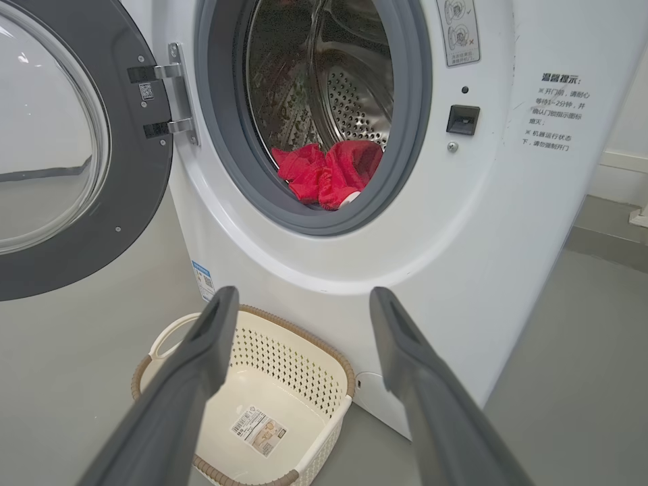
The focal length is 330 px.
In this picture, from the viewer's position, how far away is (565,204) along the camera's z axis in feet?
0.792

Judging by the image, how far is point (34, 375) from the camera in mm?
574

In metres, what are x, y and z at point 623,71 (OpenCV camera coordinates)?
(0.171, -0.098, 0.195)

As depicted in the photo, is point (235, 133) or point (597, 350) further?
point (597, 350)

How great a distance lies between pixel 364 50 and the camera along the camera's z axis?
57.9 centimetres

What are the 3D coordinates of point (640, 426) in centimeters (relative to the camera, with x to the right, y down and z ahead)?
(48.1, 27.9, 52.1)

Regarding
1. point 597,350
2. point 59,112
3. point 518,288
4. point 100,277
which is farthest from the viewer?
point 100,277

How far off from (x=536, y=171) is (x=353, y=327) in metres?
0.284

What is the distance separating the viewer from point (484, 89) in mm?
254

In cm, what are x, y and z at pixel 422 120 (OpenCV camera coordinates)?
(8.5, -10.7, 29.5)

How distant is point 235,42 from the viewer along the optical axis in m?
0.435

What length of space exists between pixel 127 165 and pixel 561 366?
79.1 centimetres

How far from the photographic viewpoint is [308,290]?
1.553ft

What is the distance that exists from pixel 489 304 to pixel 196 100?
1.493 ft

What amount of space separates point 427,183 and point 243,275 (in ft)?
1.198

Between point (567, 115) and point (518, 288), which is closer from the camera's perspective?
point (567, 115)

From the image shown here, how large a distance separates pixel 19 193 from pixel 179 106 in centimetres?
24.4

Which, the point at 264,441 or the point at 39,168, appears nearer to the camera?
the point at 39,168

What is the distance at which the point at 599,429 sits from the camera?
51.8 cm

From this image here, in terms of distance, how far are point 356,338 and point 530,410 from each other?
1.063ft

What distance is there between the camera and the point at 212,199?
21.31 inches

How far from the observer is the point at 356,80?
61.1cm

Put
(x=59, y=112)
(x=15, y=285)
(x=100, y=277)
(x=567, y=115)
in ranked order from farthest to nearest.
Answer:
(x=100, y=277) → (x=15, y=285) → (x=59, y=112) → (x=567, y=115)
